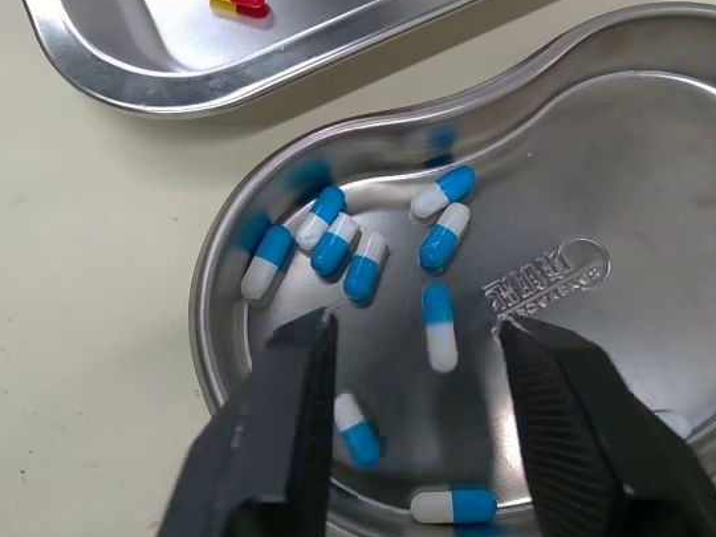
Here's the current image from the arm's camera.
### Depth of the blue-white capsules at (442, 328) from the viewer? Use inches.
It's about 5.5 inches away.

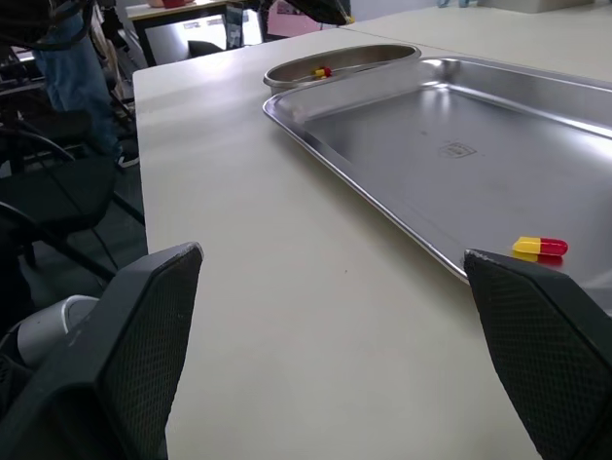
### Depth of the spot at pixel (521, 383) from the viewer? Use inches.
It's about 3.0 inches away.

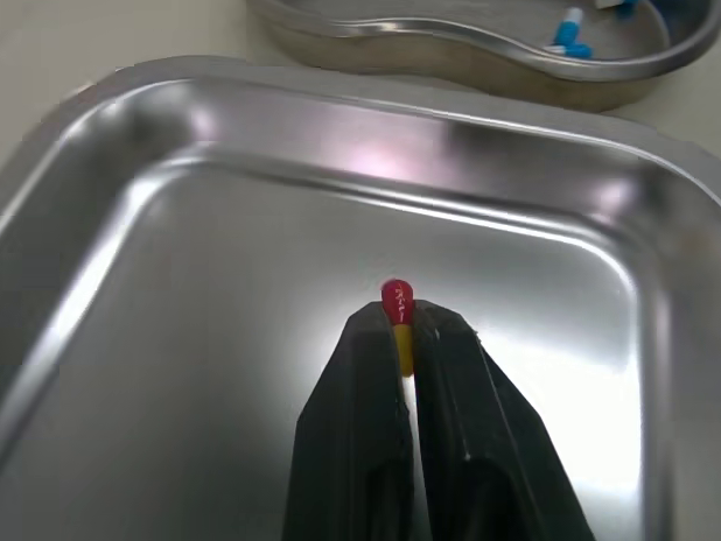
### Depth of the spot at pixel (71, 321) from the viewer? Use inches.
It's about 5.5 inches away.

